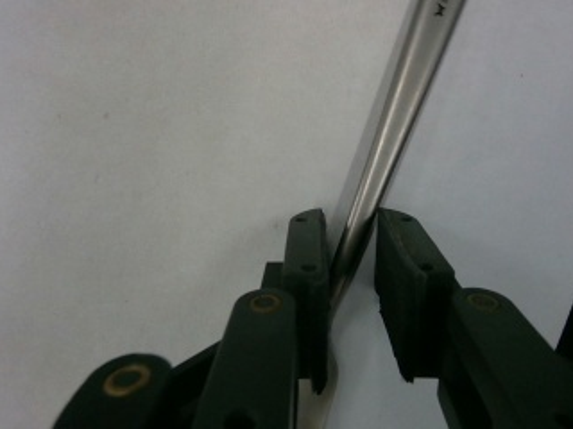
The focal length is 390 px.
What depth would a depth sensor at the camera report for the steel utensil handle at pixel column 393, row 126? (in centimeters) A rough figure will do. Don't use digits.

ten centimetres

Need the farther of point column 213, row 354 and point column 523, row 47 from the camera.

point column 523, row 47

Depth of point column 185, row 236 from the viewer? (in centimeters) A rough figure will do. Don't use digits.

eleven centimetres

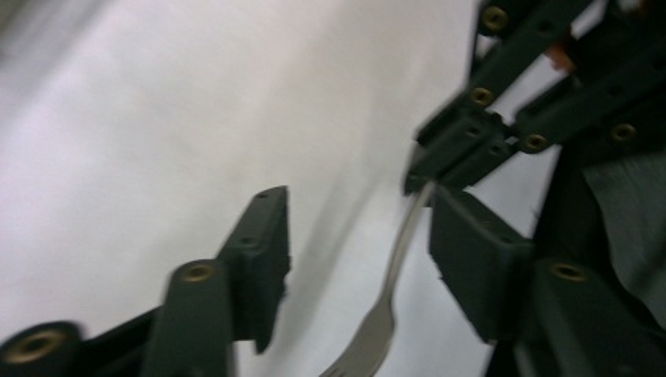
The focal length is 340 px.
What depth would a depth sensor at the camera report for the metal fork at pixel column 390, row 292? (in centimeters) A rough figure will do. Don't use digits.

fourteen centimetres

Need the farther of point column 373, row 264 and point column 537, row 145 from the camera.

point column 373, row 264

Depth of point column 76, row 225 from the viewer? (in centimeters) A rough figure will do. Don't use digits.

fourteen centimetres

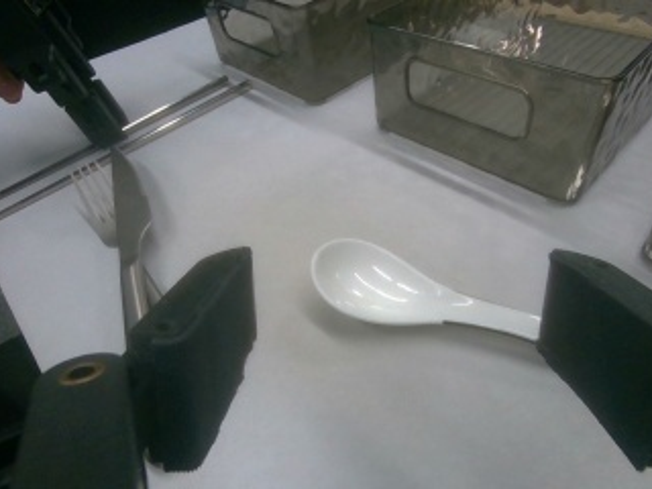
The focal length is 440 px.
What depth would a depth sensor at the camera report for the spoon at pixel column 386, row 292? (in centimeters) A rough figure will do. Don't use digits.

twenty-one centimetres

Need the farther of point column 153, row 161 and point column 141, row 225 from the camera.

point column 153, row 161

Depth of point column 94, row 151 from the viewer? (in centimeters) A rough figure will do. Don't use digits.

thirty-six centimetres

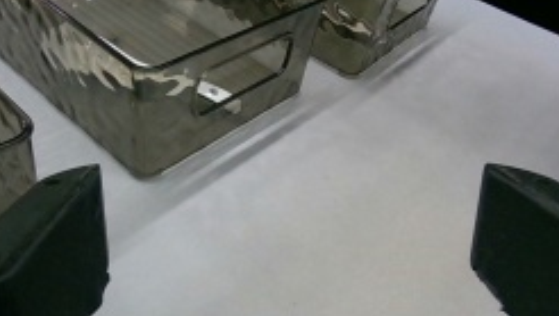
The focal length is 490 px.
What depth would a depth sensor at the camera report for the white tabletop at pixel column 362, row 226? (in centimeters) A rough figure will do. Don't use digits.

twenty-eight centimetres

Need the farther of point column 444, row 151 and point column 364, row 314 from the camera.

point column 444, row 151

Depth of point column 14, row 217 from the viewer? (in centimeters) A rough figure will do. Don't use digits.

seven centimetres

